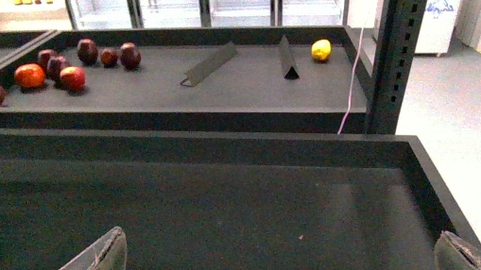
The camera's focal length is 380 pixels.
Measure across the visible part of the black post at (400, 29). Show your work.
Actual size ≈ 6.7 cm
Edges: (381, 25), (418, 34)
Size in the image = √((418 − 381)² + (34 − 25)²) = 38 px
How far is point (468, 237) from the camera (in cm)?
54.2
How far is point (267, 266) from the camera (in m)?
0.593
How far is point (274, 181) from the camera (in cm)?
77.7
